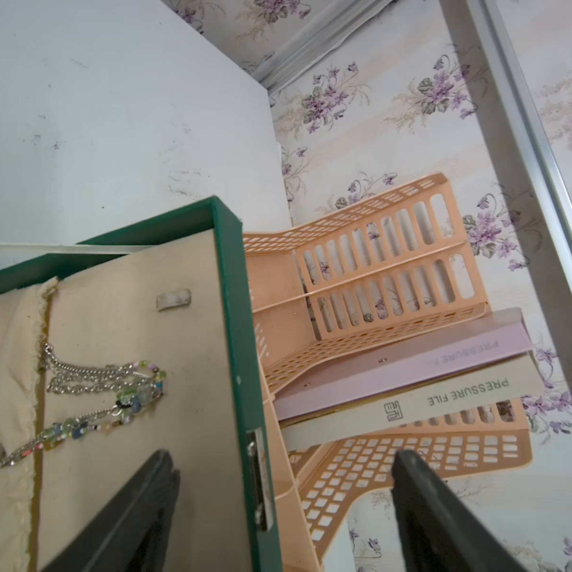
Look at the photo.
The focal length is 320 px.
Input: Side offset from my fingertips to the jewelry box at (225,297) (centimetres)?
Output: Just about 2.5 centimetres to the left.
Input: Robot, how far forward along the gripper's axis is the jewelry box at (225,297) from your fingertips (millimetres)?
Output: Roughly 61 millimetres.
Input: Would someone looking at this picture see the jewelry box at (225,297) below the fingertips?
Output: No.
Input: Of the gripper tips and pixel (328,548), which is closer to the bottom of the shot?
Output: Pixel (328,548) is nearer the bottom of the shot than the gripper tips.
